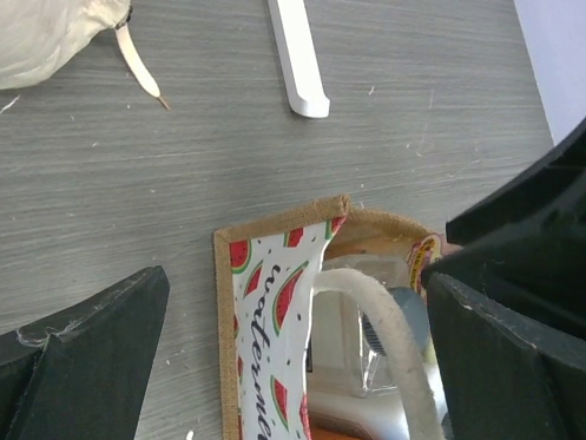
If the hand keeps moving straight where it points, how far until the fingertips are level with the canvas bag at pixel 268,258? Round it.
The along-axis distance from the fingertips to the canvas bag at pixel 268,258 works out to 10 cm.
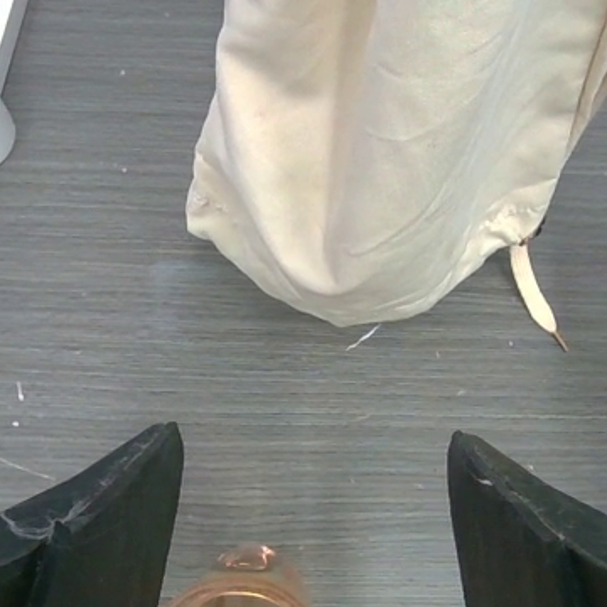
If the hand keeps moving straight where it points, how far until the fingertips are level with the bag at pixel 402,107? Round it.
The along-axis distance from the fingertips to the bag at pixel 402,107 works out to 7 cm.
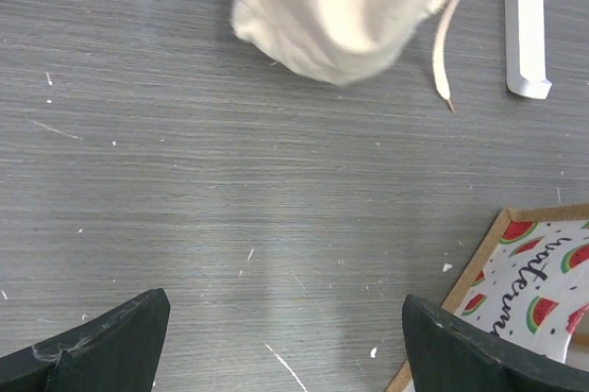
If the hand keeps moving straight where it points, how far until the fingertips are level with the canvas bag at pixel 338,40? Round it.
The along-axis distance from the fingertips to the canvas bag at pixel 338,40 works out to 19 cm.
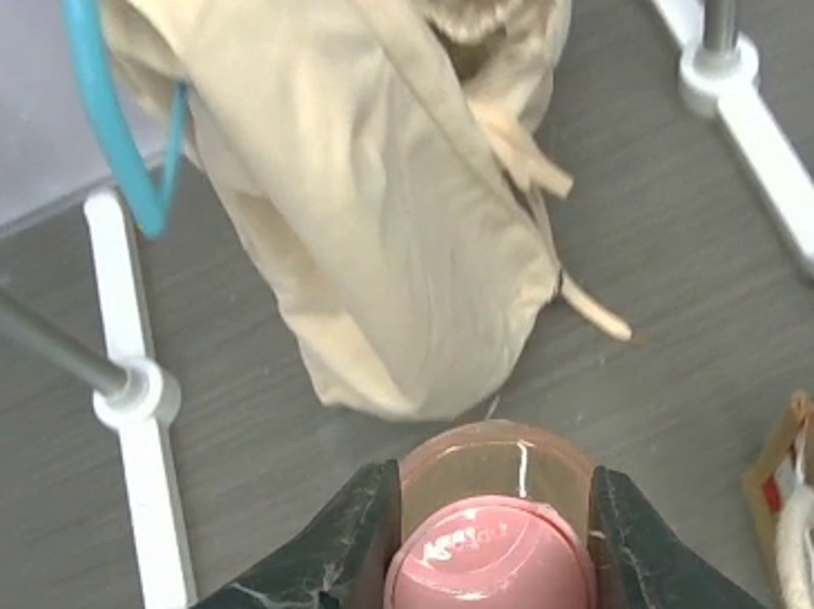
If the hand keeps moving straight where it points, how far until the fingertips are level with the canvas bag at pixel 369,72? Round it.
The along-axis distance from the fingertips to the canvas bag at pixel 369,72 works out to 22 cm.
